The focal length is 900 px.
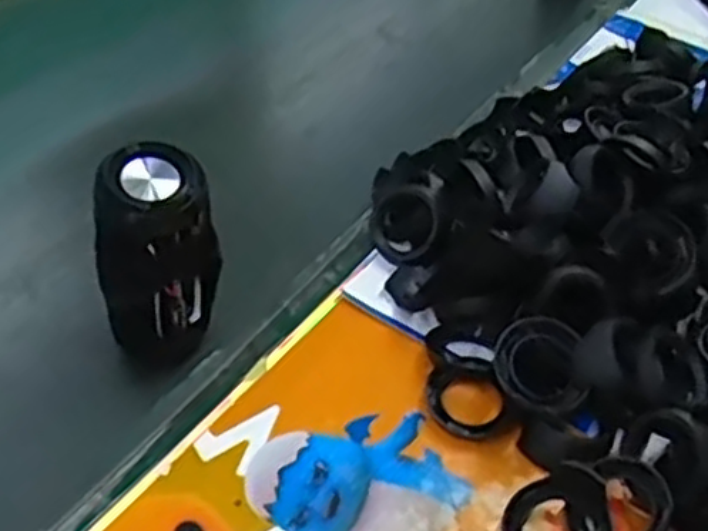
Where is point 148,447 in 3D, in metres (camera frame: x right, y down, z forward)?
(-0.124, 0.111, 0.555)

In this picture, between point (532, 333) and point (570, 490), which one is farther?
point (532, 333)

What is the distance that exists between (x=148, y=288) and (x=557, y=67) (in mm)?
540

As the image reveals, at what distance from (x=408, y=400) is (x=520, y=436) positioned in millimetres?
77

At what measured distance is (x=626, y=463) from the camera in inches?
20.56

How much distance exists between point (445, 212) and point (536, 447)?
0.599ft

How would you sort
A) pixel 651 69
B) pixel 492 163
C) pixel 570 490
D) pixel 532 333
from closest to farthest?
pixel 570 490 → pixel 532 333 → pixel 492 163 → pixel 651 69

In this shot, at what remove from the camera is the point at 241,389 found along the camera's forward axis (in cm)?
59.1

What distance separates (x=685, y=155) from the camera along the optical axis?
2.200ft

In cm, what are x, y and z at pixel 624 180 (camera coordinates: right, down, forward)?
(19.8, -6.2, 64.4)

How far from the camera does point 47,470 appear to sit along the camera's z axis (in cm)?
53.4

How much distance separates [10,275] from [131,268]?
0.169 metres

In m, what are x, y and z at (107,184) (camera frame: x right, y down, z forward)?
(-0.140, -0.046, 0.520)

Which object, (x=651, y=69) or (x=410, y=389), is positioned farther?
(x=651, y=69)

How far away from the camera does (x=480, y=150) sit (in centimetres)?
75.3

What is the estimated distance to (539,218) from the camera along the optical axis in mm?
636

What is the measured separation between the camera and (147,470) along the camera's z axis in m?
0.545

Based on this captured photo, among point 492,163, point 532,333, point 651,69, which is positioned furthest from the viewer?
point 651,69

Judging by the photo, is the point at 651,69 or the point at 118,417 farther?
the point at 651,69

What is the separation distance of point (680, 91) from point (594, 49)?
0.207 m

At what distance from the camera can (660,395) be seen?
0.564 meters

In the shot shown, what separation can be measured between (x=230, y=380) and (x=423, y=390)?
0.129 meters

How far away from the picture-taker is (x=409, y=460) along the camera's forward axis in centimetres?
55.3
